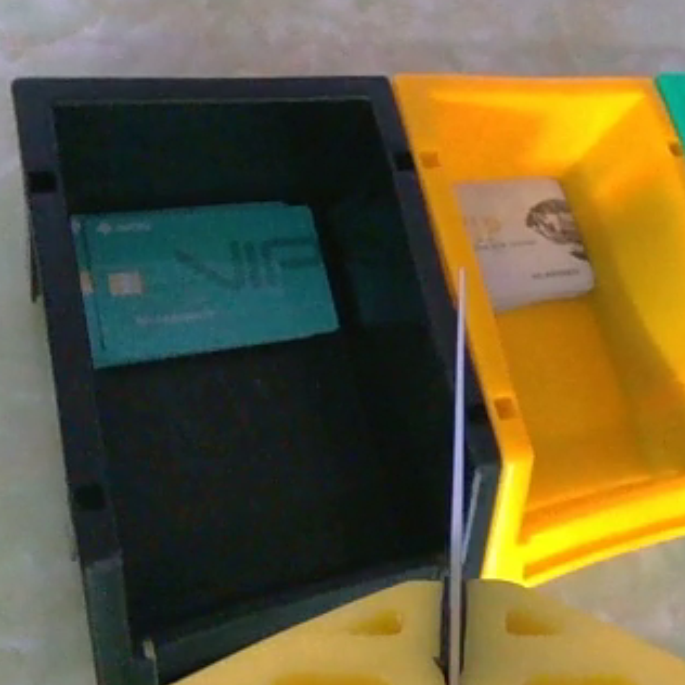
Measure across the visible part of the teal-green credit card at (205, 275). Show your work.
True size ≈ 5.4 cm
Edge pixels: (196, 209), (216, 349)
Size in pixels = √((216 − 196)² + (349 − 209)²) = 141 px
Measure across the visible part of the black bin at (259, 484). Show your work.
True size ≈ 11.4 cm
Edge pixels: (57, 400), (450, 337)
Size in pixels = √((450 − 57)² + (400 − 337)²) = 398 px
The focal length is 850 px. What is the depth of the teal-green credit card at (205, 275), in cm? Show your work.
Depth = focal length × true size / size in pixels = 850 × 5.4 / 141 = 32.6 cm
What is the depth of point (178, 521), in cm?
28.7
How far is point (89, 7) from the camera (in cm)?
35.1
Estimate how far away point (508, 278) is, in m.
0.366
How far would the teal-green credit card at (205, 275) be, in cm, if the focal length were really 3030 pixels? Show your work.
Depth = focal length × true size / size in pixels = 3030 × 5.4 / 141 = 116.0 cm
